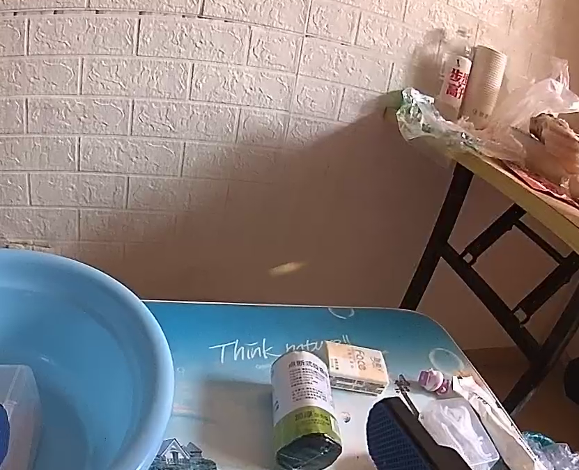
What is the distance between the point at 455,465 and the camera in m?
0.08

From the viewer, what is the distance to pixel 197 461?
272mm

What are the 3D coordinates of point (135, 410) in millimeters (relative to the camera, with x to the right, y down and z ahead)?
(-83, 98, 212)

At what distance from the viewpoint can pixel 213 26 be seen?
0.69 m

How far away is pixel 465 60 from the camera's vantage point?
78.9 cm

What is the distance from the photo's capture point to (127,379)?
0.807ft

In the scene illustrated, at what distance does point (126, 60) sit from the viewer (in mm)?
675

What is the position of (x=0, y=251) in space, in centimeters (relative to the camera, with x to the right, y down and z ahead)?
(-22.3, 0.9, 27.9)

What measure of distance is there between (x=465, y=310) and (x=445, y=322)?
75 mm

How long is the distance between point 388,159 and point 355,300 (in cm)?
37.3

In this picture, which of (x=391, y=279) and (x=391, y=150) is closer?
(x=391, y=150)

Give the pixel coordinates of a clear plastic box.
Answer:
(14, 416)

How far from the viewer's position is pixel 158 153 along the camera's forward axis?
30.48 inches

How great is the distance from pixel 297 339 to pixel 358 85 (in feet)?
1.89

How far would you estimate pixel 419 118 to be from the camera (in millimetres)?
682

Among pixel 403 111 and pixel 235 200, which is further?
pixel 235 200

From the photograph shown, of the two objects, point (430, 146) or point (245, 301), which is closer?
point (430, 146)

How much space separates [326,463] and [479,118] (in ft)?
2.66
